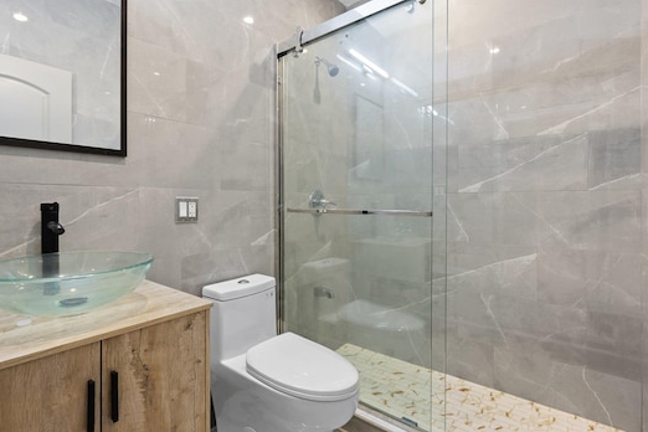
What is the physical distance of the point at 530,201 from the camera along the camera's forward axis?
2.00 m

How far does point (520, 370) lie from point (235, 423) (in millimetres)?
1561

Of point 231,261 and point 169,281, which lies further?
point 231,261

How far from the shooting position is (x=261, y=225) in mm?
1941

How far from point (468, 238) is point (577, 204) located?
55 centimetres

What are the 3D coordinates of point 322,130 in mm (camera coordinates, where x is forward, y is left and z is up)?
(1974, 17, 492)

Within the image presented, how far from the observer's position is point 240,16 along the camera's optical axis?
1.76 metres

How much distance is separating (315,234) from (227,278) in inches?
22.0

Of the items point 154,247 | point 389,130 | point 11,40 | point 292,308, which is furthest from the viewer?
point 292,308

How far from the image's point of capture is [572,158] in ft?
6.19

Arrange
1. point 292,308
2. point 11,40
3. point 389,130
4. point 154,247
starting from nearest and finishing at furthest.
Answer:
point 11,40
point 154,247
point 389,130
point 292,308

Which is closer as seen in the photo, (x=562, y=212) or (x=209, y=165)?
(x=209, y=165)

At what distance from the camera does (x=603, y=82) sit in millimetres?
1804

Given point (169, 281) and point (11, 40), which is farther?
point (169, 281)

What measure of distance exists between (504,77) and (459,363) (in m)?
1.70

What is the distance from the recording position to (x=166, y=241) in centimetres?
148

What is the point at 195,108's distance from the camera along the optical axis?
1561 millimetres

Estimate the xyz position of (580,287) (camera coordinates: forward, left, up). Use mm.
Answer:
(1911, -1303, -360)

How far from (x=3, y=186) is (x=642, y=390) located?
9.12ft

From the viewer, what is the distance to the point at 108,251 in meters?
1.22

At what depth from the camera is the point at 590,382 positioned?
1904 mm

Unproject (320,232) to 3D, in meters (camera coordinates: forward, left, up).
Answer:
(2.01, 0.03, -0.09)

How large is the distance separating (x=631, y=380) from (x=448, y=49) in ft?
6.46
